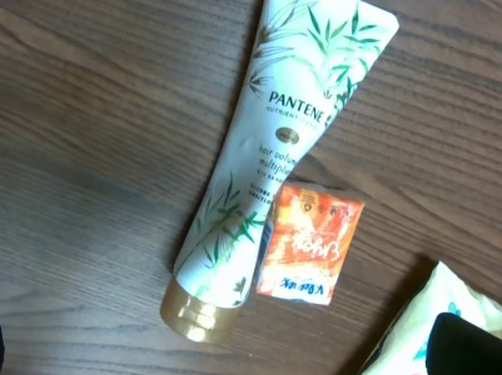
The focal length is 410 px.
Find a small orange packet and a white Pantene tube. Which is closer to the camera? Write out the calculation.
Small orange packet: pixel (313, 218), depth ~ 24.5 cm
White Pantene tube: pixel (324, 34), depth ~ 21.2 cm
Depths: 21.2 < 24.5
Answer: white Pantene tube
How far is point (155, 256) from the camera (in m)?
0.275
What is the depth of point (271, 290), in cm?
26.0
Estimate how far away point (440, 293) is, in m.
0.291
